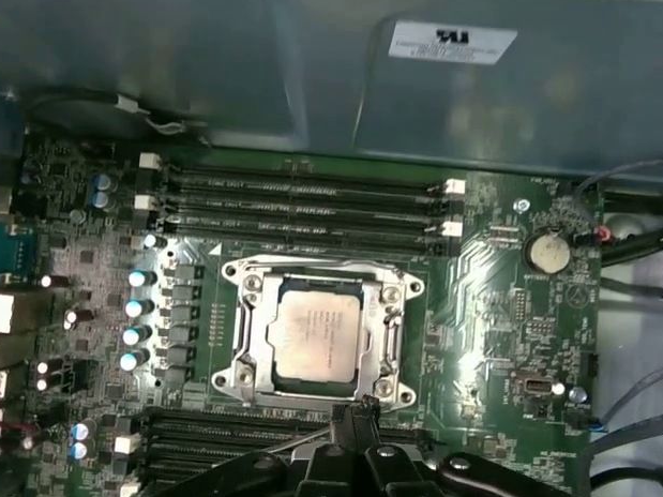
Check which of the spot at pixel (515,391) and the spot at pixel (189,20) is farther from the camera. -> the spot at pixel (515,391)
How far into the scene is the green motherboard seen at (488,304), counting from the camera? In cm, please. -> 22 cm
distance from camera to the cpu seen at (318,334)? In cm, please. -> 21 cm
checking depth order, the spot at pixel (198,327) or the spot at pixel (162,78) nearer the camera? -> the spot at pixel (162,78)
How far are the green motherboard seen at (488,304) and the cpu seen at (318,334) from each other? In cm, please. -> 9 cm
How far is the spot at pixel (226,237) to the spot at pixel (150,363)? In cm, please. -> 8 cm
